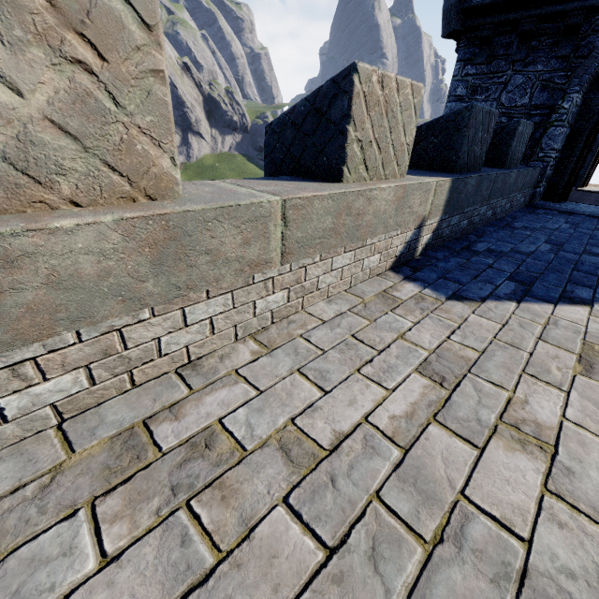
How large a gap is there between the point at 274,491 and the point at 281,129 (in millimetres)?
3376

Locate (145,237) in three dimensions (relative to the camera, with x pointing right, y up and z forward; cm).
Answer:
(-81, 33, 158)

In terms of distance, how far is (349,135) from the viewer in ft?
9.19

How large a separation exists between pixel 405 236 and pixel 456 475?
296 centimetres

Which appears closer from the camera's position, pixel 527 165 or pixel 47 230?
pixel 47 230

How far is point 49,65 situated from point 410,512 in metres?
2.52

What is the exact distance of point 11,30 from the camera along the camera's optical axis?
119 centimetres

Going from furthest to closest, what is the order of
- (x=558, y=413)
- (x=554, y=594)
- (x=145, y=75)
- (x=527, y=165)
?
(x=527, y=165)
(x=558, y=413)
(x=145, y=75)
(x=554, y=594)

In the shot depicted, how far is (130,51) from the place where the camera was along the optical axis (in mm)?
1470

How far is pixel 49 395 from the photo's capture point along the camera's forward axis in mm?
1548

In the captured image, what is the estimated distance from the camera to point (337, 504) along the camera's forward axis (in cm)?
134

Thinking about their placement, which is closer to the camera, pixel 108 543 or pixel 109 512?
pixel 108 543

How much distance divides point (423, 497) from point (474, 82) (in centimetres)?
1194

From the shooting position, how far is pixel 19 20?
3.92 feet

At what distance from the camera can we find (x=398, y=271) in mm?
3820

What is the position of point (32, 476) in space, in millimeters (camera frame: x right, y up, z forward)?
(-1246, -827, 1396)

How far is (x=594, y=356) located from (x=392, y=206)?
7.32ft

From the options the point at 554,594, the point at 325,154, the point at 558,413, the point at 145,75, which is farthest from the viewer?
the point at 325,154

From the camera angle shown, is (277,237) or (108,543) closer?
(108,543)

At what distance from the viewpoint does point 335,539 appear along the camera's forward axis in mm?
1237

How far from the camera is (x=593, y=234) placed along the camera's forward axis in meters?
6.25

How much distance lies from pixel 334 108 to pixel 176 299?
89.9 inches

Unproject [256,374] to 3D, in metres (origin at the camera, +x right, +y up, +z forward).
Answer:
(-0.29, -0.51, 2.03)
